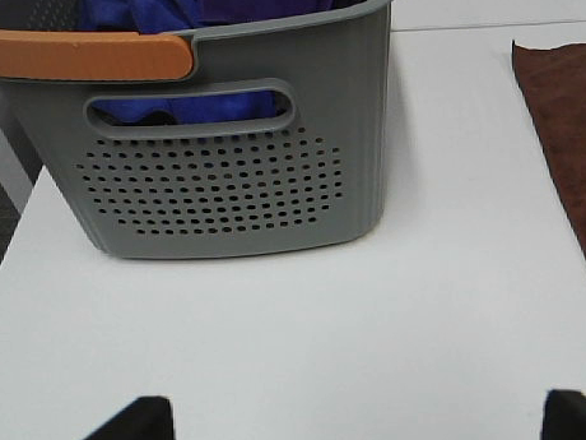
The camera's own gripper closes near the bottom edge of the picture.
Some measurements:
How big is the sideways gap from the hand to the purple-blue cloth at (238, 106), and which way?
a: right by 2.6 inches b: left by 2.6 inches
b: left by 2.6 inches
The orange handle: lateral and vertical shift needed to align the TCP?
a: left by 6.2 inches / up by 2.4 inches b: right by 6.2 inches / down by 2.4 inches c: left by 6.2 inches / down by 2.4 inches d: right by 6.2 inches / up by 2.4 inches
a: left by 6.2 inches / up by 2.4 inches
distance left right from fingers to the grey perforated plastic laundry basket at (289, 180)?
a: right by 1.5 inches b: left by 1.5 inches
b: left by 1.5 inches
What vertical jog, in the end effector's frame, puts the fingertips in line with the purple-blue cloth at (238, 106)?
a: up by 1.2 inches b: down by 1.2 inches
a: up by 1.2 inches
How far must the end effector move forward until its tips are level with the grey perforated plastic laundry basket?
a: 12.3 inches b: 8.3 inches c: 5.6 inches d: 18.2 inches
a: 12.3 inches
